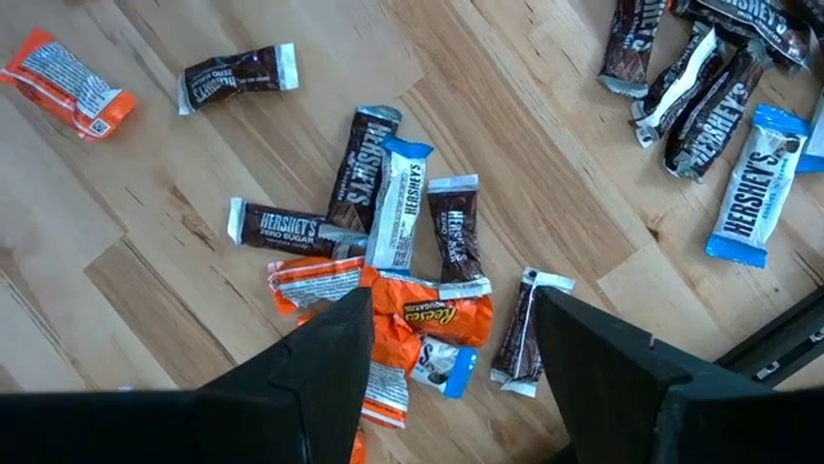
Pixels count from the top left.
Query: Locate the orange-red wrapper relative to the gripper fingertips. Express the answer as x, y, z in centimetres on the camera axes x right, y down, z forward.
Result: (-0.3, 3.0, 14.6)
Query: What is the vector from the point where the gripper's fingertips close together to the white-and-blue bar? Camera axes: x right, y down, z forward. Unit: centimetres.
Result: (-2.4, -3.4, 14.2)
